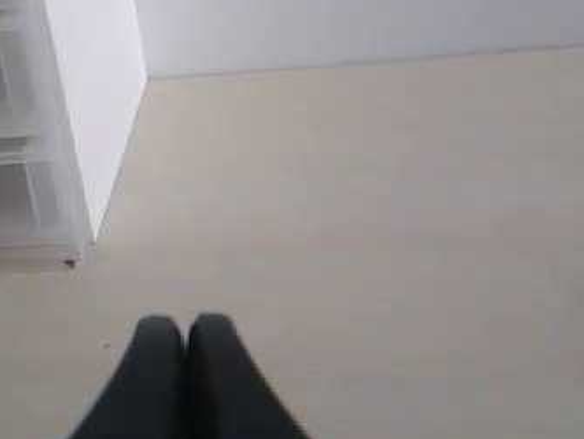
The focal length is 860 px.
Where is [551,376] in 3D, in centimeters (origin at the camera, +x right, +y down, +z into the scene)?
(11.1, 6.7, 40.0)

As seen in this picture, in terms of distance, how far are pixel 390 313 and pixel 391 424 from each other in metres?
0.072

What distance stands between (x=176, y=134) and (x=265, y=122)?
6.6 cm

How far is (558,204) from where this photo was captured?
1.684ft

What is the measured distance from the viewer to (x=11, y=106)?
0.450m

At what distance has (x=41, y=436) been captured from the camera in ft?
1.259

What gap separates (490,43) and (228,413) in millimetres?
641

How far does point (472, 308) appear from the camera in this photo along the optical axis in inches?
17.39

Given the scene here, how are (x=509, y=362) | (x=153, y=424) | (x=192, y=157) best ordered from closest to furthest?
(x=153, y=424) < (x=509, y=362) < (x=192, y=157)

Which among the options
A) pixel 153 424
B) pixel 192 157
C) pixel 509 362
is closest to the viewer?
pixel 153 424

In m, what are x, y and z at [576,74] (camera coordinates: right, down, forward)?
(0.206, -0.107, 0.657)

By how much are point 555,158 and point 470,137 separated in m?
0.056

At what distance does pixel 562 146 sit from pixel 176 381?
0.510 m

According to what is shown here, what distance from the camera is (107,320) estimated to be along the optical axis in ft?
1.470

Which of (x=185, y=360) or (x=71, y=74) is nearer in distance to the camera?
(x=185, y=360)

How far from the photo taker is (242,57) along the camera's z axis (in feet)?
2.279

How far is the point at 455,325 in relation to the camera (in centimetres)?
43.1

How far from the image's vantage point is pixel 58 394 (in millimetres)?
404

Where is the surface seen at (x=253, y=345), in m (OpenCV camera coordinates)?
(-0.019, 0.061, 0.426)

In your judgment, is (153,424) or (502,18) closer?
(153,424)

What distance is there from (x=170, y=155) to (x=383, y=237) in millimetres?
176

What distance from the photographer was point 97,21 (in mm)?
538

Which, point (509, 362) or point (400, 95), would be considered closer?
point (509, 362)
